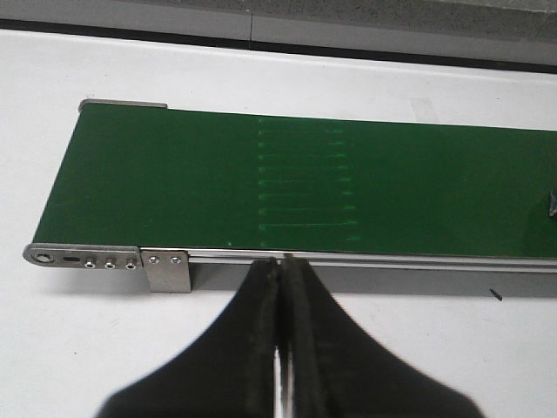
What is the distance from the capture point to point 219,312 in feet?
1.178

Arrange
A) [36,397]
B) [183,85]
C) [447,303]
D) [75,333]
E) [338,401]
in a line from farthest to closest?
1. [183,85]
2. [447,303]
3. [75,333]
4. [36,397]
5. [338,401]

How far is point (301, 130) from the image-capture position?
40.5 centimetres

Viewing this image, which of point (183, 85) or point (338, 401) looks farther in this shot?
point (183, 85)

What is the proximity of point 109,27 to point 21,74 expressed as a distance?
0.127 metres

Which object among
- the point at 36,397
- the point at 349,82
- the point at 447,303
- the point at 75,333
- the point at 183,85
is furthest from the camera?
the point at 349,82

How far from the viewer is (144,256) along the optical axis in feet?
1.038

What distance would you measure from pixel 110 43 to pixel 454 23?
44.3cm

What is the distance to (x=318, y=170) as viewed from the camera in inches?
14.82

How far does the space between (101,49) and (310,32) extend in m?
0.271

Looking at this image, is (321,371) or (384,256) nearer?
(321,371)

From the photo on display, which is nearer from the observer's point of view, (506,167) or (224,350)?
(224,350)

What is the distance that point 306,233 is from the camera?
0.335 meters

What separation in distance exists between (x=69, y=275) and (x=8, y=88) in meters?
0.262

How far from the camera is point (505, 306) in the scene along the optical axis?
390mm

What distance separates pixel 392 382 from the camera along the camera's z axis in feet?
0.210

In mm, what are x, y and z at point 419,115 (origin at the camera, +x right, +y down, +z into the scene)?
(177, -94, 540)

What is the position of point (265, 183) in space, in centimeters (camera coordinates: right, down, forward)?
(-1.2, -0.5, 36.1)

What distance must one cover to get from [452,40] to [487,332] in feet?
1.276

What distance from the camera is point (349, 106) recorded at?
53.7 cm

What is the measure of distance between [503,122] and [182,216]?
43.5 cm

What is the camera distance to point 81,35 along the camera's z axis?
56.3 centimetres

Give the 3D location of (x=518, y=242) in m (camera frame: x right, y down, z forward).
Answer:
(0.194, 0.043, 0.350)
